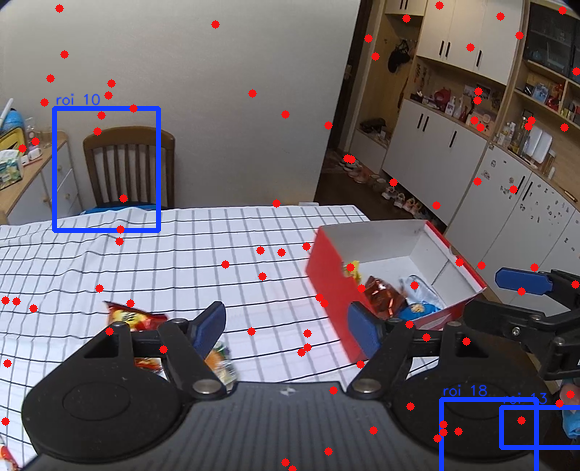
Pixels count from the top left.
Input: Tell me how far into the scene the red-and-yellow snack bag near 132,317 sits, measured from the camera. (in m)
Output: 0.31 metres
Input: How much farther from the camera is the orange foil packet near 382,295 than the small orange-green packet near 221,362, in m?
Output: 0.12 metres
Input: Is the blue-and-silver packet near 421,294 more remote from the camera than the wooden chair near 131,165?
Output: nope
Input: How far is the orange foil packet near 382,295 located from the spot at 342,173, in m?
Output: 2.55 metres
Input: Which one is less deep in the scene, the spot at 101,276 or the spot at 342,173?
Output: the spot at 101,276
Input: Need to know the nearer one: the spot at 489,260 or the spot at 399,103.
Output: the spot at 489,260
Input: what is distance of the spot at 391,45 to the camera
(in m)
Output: 2.30 metres
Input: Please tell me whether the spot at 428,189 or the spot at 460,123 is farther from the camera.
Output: the spot at 428,189
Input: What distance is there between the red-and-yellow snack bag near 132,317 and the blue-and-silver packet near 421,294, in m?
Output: 0.50 metres
